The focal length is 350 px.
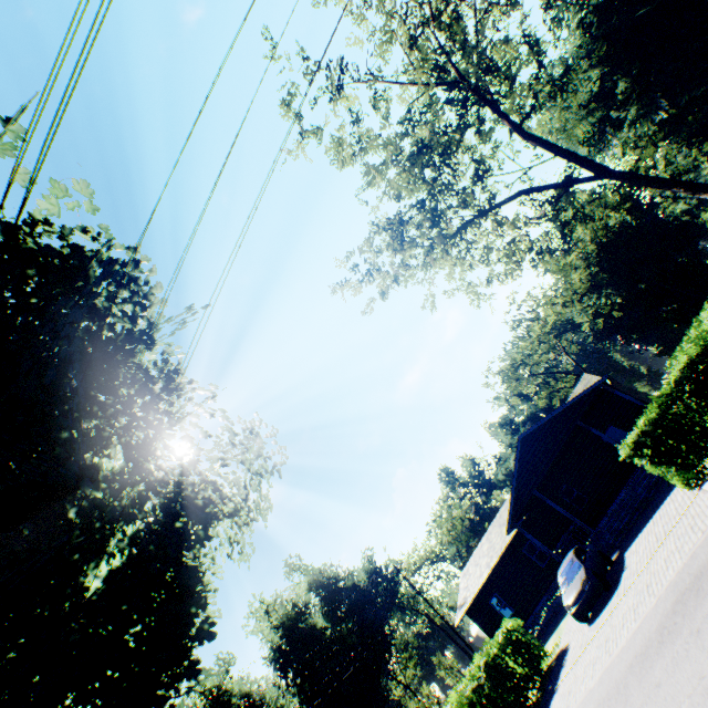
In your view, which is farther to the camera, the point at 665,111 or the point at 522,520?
the point at 665,111

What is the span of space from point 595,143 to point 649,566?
180 ft

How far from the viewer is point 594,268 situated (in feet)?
153

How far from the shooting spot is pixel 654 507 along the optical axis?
16078 millimetres

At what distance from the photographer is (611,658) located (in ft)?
30.9

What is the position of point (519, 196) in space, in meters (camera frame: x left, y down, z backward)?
(-8.80, -8.39, -18.84)

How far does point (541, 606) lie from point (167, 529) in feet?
87.8

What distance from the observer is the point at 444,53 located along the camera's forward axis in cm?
1631

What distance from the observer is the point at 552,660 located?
16250 millimetres

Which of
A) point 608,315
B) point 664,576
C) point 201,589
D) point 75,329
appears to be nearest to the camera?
point 75,329

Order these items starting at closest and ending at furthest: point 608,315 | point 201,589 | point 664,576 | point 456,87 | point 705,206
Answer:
point 664,576 → point 201,589 → point 456,87 → point 608,315 → point 705,206

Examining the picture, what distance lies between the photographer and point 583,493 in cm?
2425

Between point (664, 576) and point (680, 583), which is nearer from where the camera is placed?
point (680, 583)

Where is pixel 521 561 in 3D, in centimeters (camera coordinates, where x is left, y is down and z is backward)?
(-1228, 1520, -2594)

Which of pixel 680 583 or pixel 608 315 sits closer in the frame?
pixel 680 583

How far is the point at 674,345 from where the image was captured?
2741 inches

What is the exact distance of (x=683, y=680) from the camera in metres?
5.86

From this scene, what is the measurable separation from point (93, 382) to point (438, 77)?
20486 millimetres

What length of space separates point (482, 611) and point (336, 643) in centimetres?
5398

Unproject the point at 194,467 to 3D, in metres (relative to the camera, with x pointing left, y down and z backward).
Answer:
(4.91, 3.49, -10.88)

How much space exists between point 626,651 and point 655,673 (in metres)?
2.52

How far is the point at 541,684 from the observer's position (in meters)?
15.5

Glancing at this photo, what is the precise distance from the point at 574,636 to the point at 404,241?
21.3 meters
